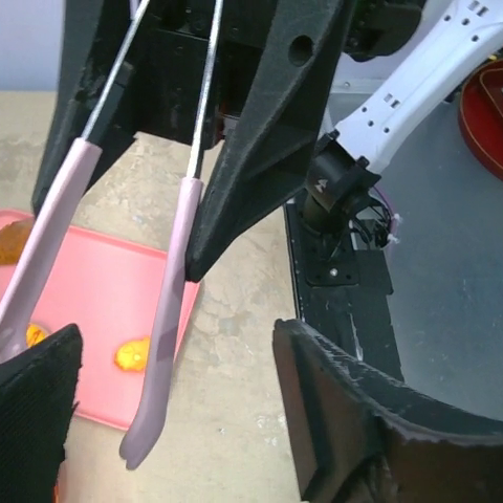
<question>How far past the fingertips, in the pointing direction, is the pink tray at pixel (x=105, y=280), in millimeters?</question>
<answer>283 millimetres</answer>
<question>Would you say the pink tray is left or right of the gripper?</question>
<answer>left</answer>
